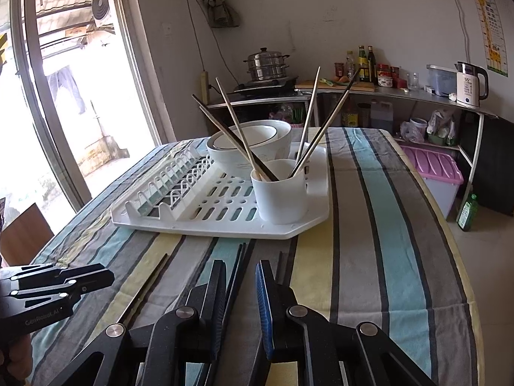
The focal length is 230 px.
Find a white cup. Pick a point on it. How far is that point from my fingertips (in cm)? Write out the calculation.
Where the fingertips would meet: pixel (240, 273), depth ≈ 12.9 cm
White cup: pixel (282, 199), depth ≈ 26.8 cm
Forward = object depth - fingertip depth = 26.8 - 12.9 = 13.9 cm
Right of the fingertips ≈ 5.1 cm
Down from the fingertips ≈ -4.9 cm
Straight-line distance = sqrt(forward^2 + right^2 + down^2) = sqrt(13.9^2 + 5.1^2 + (-4.9)^2) = 15.6 cm
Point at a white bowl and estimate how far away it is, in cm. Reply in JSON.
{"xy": [276, 148], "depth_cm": 34.8}
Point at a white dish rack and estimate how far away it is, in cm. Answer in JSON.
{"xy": [185, 196], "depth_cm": 37.9}
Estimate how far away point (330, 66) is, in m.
1.262
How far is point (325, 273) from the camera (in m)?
0.226
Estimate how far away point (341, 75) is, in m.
1.234
